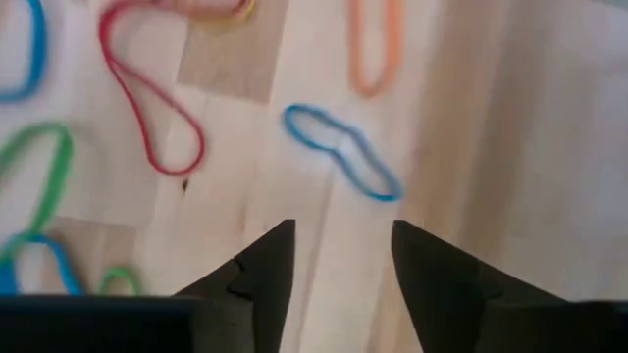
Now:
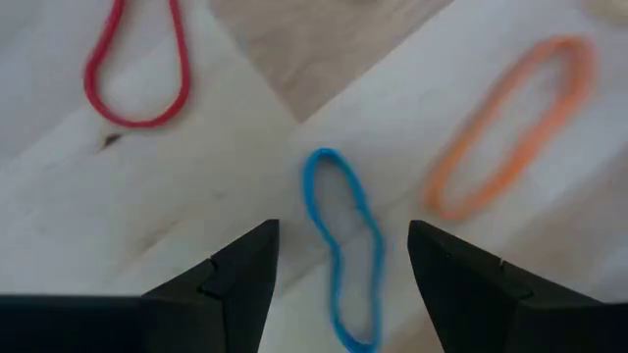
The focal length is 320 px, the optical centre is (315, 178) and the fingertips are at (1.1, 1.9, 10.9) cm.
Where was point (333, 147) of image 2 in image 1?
[291, 102]
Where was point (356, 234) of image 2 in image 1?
[340, 137]
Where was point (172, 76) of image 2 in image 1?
[188, 130]
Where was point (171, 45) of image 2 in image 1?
[175, 113]
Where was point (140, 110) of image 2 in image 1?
[187, 159]
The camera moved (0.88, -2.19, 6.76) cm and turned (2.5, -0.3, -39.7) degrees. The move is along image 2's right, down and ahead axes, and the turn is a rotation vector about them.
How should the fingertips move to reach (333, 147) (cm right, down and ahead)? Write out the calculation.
Match in image 1: (291, 102)
Lens distortion: small
Without the rotation = (291, 102) rotated by (-2.5, 0.3, 39.7) degrees = (342, 118)
Parallax in y = 118 − 147 = -29 px
Pixels from centre = 118 − 178 = -60 px
Depth = (focal length × move down − pixels from centre × move ahead) / parallax = (320 × (-2.19) − (-60) × 6.76) / (-29) = (-700.8 − (-405.6)) / (-29) = -295.2 / (-29) = 10.2 cm
Right of the camera = (x − centre x) × depth / focal length = (333 − 315) × 10.2 / 320 = 0.6 cm
Down from the camera = (y − centre y) × depth / focal length = (147 − 178) × 10.2 / 320 = -1.0 cm
From the fingertips = (right, down, depth) − fingertips = (0.6, -1.0, 10.2) − (1.1, 1.9, 10.9) = (-0.5, -2.9, -0.7) cm
Between the fingers? no
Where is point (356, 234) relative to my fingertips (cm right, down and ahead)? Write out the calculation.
Match in image 1: (340, 137)
Lens distortion: small
Without the rotation = (340, 137) rotated by (-2.5, 0.3, 39.7) degrees = (357, 176)
Parallax in y = 176 − 234 = -58 px
Pixels from centre = 176 − 178 = -2 px
Depth = (focal length × move down − pixels from centre × move ahead) / parallax = (320 × (-2.19) − (-2) × 6.76) / (-58) = (-700.8 − (-13.52)) / (-58) = -687.28 / (-58) = 11.8 cm
Right of the camera = (x − centre x) × depth / focal length = (356 − 315) × 11.8 / 320 = 1.5 cm
Down from the camera = (y − centre y) × depth / focal length = (234 − 178) × 11.8 / 320 = 2.1 cm
From the fingertips = (right, down, depth) − fingertips = (1.5, 2.1, 11.8) − (1.1, 1.9, 10.9) = (0.4, 0.2, 0.9) cm
Between the fingers? maybe
